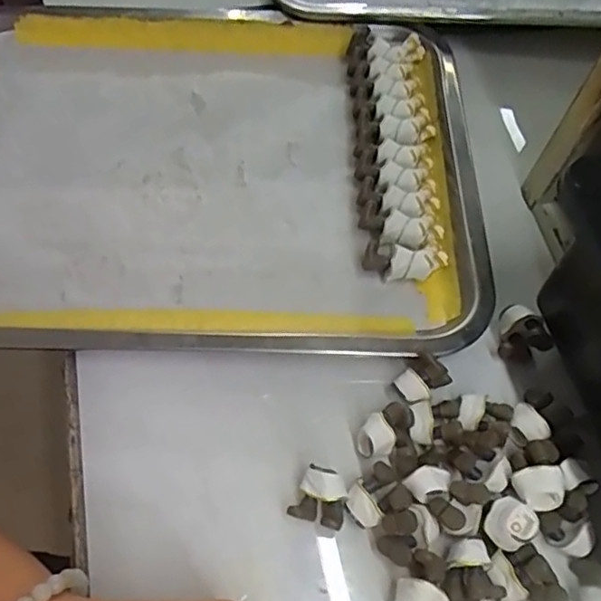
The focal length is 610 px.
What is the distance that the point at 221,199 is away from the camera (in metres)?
0.37

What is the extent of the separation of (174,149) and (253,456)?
0.675 feet

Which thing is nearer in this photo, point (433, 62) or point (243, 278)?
point (243, 278)

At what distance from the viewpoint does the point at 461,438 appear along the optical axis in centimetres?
30.4

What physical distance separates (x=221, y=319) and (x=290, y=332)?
0.04 m

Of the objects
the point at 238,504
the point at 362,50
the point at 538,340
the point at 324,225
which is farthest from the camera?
the point at 362,50

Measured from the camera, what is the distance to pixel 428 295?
14.11 inches

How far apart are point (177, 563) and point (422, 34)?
0.37 meters

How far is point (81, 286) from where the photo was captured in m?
0.34

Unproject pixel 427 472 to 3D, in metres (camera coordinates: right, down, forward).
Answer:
(0.061, 0.082, 0.289)

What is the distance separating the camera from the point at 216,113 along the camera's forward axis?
1.342ft

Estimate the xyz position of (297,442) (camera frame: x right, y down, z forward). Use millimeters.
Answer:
(-2, 71, 301)

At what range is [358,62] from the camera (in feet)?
1.35

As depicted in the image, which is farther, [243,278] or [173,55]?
[173,55]

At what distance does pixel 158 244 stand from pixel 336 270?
106mm

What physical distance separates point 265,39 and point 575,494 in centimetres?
35.2

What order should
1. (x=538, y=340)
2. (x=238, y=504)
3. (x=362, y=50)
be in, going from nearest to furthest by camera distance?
(x=238, y=504)
(x=538, y=340)
(x=362, y=50)

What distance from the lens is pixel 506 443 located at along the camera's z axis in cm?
30.9

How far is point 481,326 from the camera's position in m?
0.33

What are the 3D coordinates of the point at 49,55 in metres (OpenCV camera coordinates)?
(-0.177, -0.172, 0.428)

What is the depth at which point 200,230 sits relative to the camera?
1.191 feet

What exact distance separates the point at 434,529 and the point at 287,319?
0.13 m
